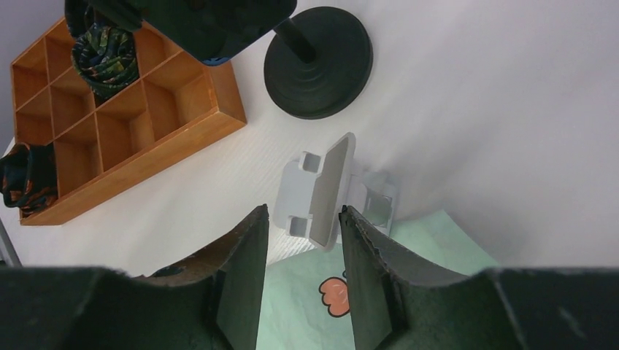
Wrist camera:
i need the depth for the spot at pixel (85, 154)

The depth is 17.2in.

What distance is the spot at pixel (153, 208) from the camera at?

Roughly 15.1in from the viewpoint.

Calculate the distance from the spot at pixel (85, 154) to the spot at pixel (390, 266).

19.3in

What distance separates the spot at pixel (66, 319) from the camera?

Around 1.2in.

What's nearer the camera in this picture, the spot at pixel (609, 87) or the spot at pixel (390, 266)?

The spot at pixel (390, 266), by the look of it.

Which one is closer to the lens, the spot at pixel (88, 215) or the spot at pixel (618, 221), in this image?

The spot at pixel (618, 221) is closer to the camera.

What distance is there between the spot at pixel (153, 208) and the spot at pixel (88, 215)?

Approximately 5.0in.

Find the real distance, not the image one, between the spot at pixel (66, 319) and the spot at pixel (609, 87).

Around 12.2in, point to point.

